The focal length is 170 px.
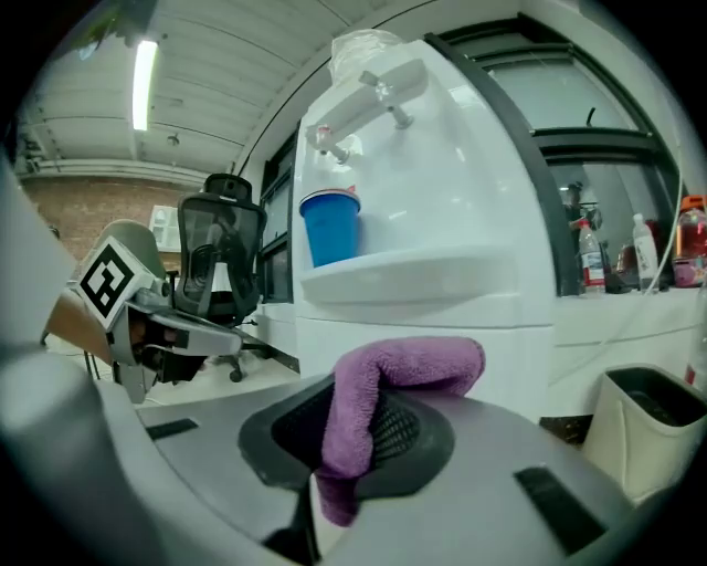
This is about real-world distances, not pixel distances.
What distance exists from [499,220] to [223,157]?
12.145ft

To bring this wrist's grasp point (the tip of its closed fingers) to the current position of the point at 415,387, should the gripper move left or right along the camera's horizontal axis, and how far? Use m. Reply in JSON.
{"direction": "right", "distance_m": 0.038}

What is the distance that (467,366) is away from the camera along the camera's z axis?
0.071 metres

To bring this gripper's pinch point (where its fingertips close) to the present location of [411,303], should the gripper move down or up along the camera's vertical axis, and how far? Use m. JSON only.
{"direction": "up", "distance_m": 0.042}

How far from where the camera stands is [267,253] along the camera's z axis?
6.220ft

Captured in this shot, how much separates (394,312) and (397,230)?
89 millimetres

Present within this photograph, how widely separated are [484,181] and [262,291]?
2.360 meters

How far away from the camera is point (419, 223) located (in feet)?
0.504

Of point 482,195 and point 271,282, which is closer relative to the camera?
point 482,195

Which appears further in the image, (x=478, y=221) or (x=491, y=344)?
(x=478, y=221)

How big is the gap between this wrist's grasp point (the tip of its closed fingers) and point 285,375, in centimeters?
92.4

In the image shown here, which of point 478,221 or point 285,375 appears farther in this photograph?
point 285,375

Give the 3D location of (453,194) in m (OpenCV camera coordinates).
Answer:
(0.094, -0.089, 0.129)

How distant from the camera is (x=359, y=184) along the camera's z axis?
0.205 meters

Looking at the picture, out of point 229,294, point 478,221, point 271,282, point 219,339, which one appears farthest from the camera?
point 271,282

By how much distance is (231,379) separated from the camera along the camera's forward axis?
2.249 ft

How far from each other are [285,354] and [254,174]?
2.558m

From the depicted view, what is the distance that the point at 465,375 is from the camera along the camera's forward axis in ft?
0.233

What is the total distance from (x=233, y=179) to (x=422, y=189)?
1058 millimetres

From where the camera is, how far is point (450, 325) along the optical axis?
0.361ft

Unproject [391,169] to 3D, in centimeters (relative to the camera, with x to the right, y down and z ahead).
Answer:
(4.7, -14.5, 17.4)

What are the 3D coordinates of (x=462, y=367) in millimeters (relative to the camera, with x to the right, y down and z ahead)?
(55, 39, 70)

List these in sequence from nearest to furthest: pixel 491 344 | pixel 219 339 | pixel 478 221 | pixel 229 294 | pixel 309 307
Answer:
pixel 491 344, pixel 478 221, pixel 219 339, pixel 309 307, pixel 229 294

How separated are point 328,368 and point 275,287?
2.004m

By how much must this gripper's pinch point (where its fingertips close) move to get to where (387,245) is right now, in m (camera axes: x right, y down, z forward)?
(0.044, -0.100, 0.071)

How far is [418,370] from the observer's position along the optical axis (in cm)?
6.9

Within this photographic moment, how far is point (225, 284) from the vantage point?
757 mm
